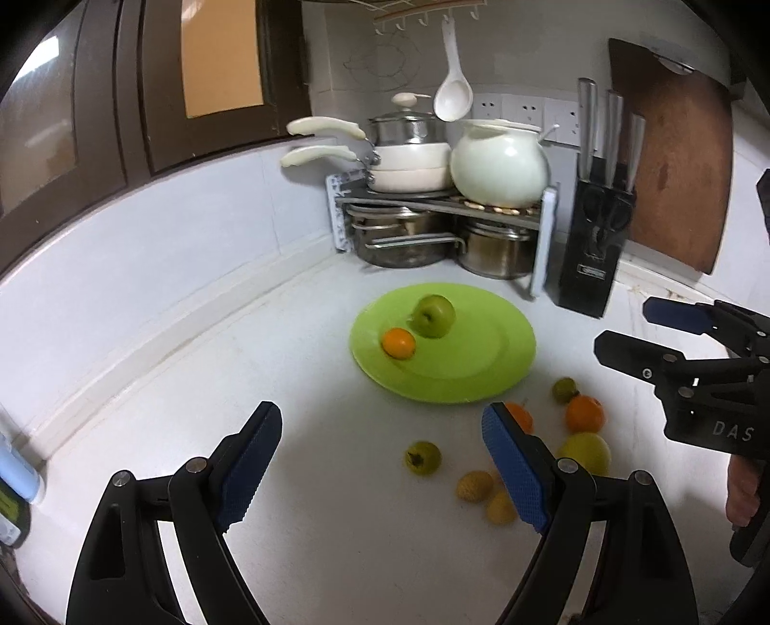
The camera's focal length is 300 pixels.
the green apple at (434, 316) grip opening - 4.9 cm.
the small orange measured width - 3.9 cm.
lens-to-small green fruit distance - 21.4 cm.
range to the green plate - 31.4 cm.
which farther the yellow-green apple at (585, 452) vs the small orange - The small orange.
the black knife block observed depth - 31.8 cm.
